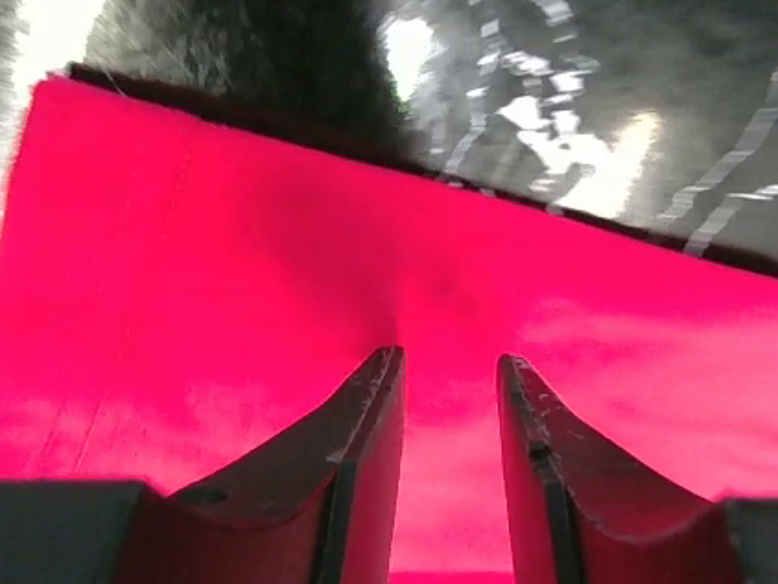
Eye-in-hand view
the red cloth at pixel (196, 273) lateral offset from jaws ... 4.8 cm left.
the red cloth depth ... 13.5 cm.
